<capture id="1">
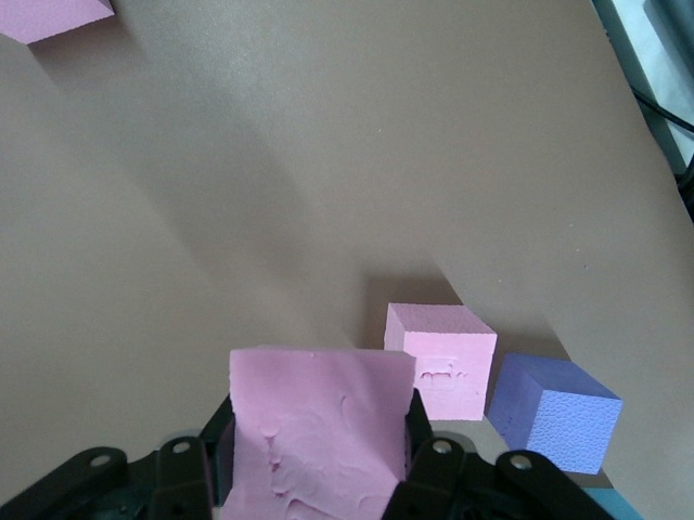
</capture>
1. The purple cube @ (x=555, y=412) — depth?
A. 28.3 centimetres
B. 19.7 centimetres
A.
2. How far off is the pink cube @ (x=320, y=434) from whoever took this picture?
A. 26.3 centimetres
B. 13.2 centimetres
B.
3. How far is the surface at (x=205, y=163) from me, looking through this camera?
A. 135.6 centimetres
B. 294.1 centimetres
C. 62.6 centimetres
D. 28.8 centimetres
D.
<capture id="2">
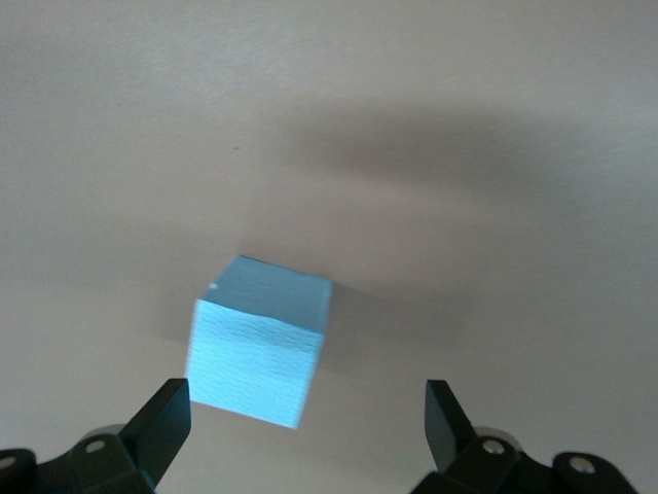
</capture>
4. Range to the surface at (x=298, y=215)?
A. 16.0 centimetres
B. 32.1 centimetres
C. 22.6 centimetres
C.
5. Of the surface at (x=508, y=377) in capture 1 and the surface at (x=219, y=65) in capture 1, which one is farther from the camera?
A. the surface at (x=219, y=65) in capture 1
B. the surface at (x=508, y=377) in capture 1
B.
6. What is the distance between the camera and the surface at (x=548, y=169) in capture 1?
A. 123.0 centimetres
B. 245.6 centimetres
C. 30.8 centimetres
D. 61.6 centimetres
C.
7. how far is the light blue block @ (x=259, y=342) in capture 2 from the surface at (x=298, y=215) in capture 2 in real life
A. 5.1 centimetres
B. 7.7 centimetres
B.
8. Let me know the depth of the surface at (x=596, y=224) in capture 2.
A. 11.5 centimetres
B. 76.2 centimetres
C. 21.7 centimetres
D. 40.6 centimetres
C.
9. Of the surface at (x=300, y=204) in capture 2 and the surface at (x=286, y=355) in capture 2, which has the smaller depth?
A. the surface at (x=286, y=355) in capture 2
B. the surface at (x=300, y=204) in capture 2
A.
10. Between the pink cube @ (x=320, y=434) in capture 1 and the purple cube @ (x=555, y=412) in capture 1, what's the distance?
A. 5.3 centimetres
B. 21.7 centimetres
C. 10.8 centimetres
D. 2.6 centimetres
B.
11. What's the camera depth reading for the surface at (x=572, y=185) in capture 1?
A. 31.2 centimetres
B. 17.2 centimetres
A.
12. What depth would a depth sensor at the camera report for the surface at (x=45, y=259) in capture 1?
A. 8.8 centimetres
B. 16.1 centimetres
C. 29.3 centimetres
C.
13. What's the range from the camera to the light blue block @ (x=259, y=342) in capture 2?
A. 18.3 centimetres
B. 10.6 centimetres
A.
